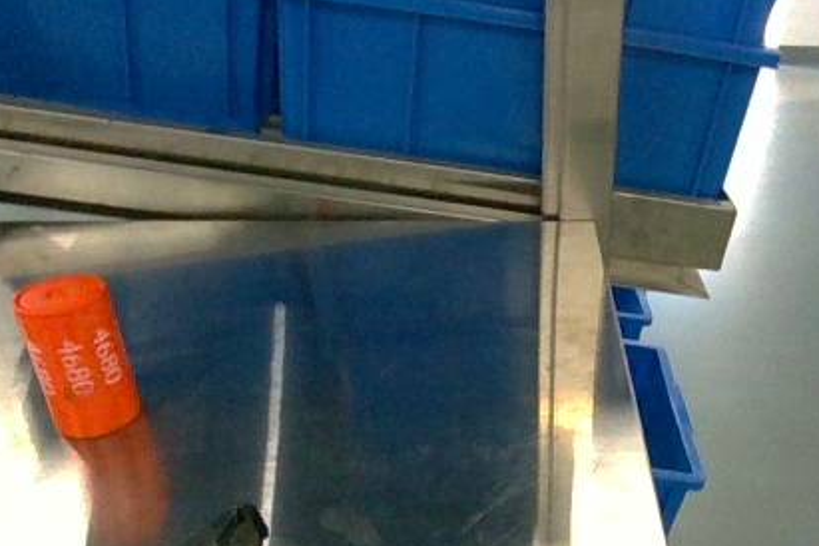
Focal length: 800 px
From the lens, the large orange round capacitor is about 422 millimeters away.
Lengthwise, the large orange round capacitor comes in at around 92 millimeters.
